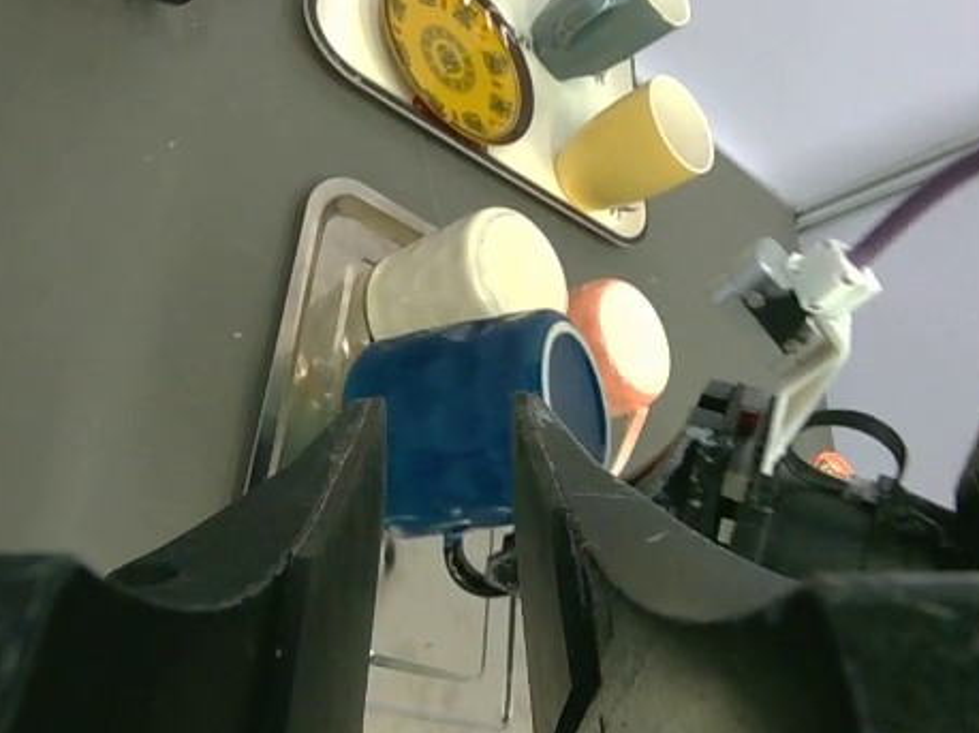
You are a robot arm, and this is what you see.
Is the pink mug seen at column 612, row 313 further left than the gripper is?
No
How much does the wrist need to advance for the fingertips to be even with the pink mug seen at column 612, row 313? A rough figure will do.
241 millimetres
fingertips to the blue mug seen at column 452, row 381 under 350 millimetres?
Yes
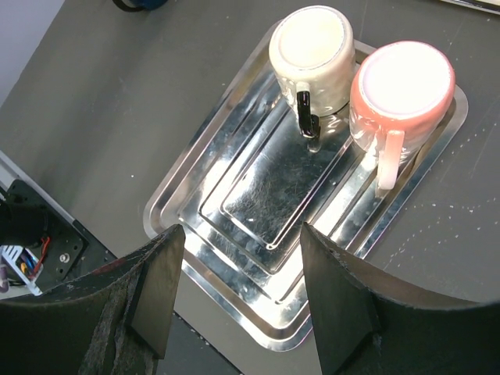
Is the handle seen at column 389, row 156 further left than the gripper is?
No
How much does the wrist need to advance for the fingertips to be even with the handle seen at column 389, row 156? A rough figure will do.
119 millimetres
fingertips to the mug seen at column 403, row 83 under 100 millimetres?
No
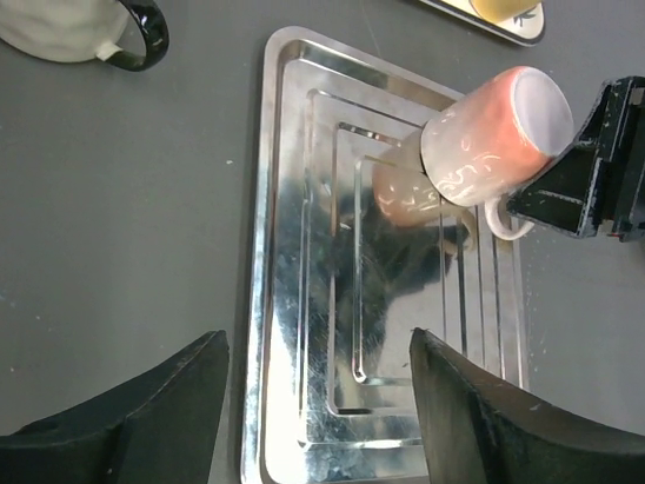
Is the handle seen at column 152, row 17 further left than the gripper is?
Yes
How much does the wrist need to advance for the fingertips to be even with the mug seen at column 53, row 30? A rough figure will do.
172 millimetres
